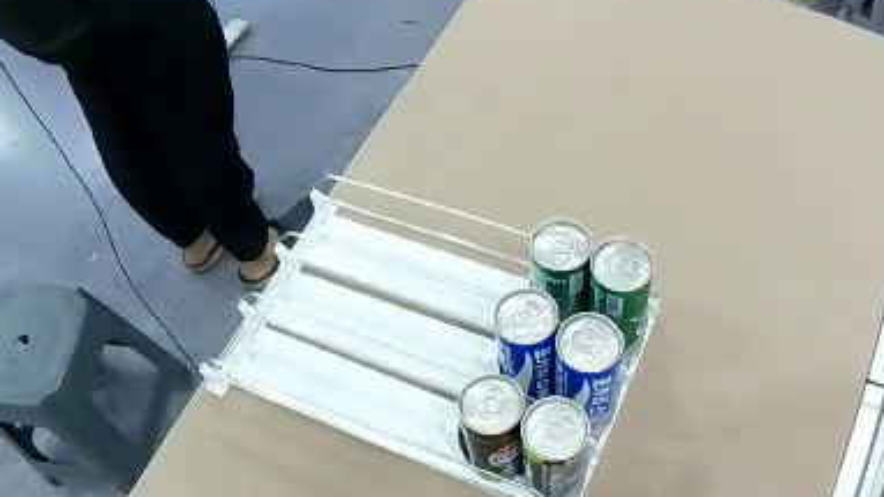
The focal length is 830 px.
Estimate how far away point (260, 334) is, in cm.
84.6
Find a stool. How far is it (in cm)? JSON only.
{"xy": [40, 340], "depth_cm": 150.6}
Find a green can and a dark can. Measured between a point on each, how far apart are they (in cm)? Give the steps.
Green can: at (621, 266), depth ≈ 63.8 cm
Dark can: at (494, 401), depth ≈ 63.2 cm
Difference in the image plane ≈ 15.0 cm
Depth difference = 63.8 - 63.2 = 0.6 cm
Total distance = √(difference in the image plane² + depth difference²) = √(15.0² + 0.6²) = 15.0 cm
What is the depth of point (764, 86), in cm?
86.1
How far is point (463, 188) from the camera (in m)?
0.88
